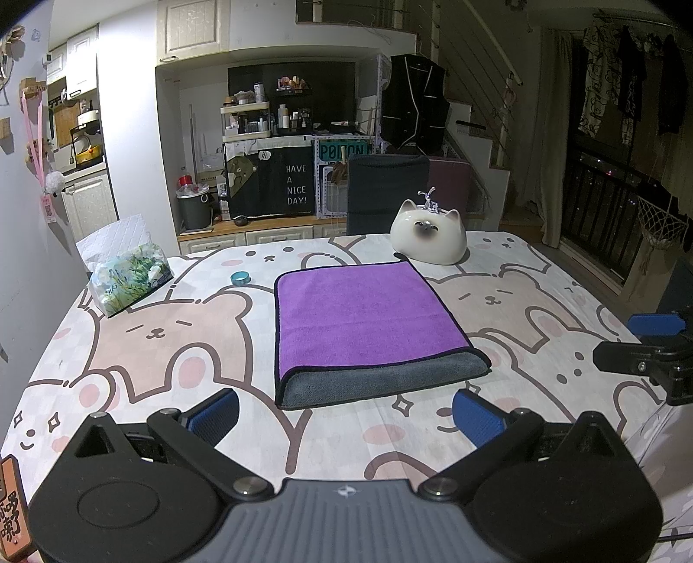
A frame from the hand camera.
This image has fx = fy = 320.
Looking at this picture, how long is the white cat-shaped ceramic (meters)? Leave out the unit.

0.175

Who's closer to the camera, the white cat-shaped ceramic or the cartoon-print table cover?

cartoon-print table cover

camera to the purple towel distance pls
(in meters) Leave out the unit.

0.529

